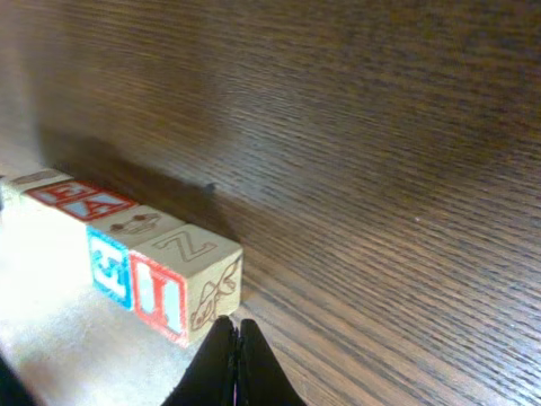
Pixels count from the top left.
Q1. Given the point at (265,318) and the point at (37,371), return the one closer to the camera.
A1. the point at (265,318)

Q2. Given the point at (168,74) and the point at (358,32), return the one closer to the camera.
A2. the point at (358,32)

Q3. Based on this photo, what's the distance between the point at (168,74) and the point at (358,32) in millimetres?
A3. 73 millimetres

